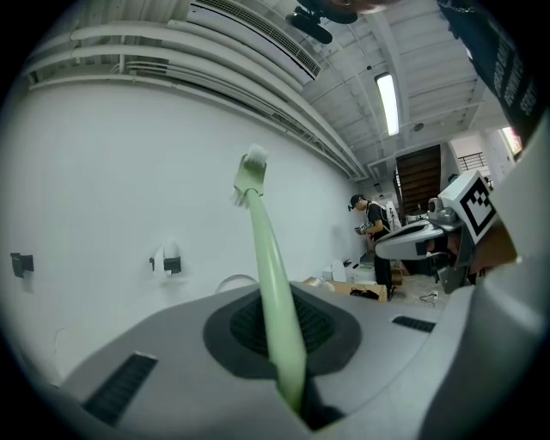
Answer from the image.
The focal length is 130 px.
### Out of pixel [322, 131] and the bristles near [257, 154], which is closer in?
the bristles near [257, 154]

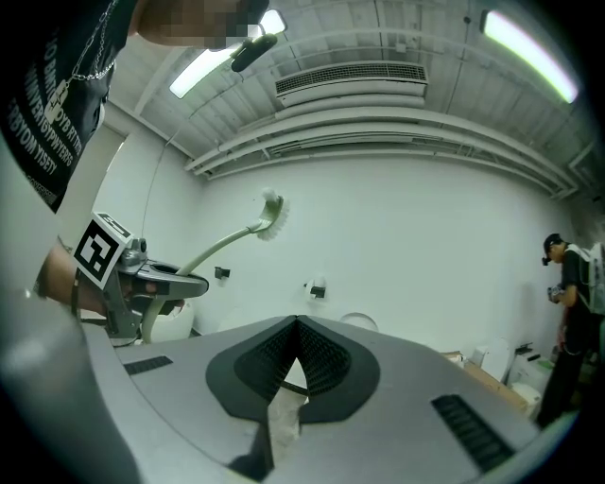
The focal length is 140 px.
### Out of pixel [386, 139] and pixel [304, 148], which is closer in?
pixel [386, 139]

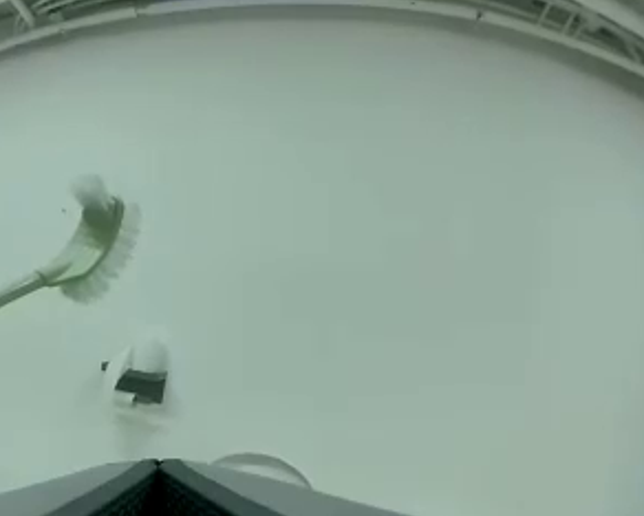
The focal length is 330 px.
### Out of pixel [342, 73] and pixel [106, 298], which is closer in?
pixel [106, 298]

